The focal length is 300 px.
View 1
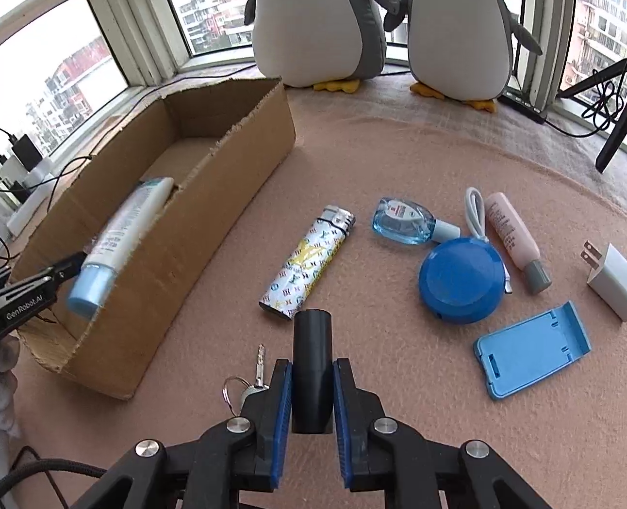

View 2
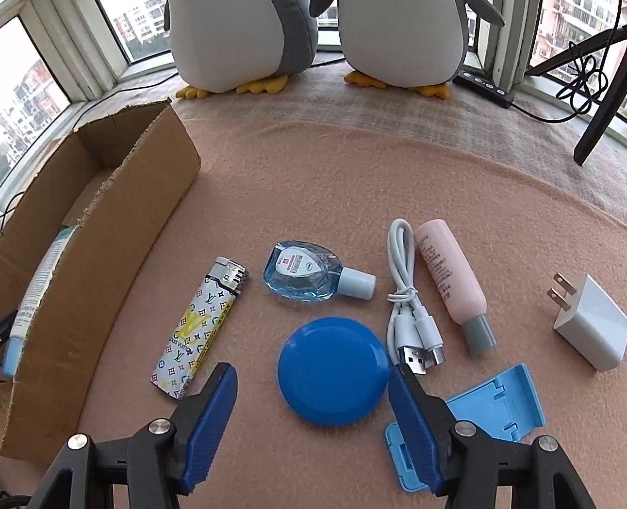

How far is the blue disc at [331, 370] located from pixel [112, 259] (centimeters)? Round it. 14 centimeters
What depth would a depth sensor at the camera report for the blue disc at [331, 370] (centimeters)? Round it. 12 centimeters
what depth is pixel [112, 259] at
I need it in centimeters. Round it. 15 centimeters
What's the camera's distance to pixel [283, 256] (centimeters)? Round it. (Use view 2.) 15 centimeters
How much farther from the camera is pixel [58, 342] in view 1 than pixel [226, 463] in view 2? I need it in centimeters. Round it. 4 centimeters
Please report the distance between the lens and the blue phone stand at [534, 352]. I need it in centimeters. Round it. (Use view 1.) 13 centimeters
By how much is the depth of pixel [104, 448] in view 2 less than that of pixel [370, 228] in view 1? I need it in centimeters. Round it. 14 centimeters
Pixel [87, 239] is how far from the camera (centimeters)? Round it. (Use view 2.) 13 centimeters
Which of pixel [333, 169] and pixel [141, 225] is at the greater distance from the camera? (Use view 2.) Pixel [333, 169]
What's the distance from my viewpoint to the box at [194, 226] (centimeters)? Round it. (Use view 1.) 17 centimeters
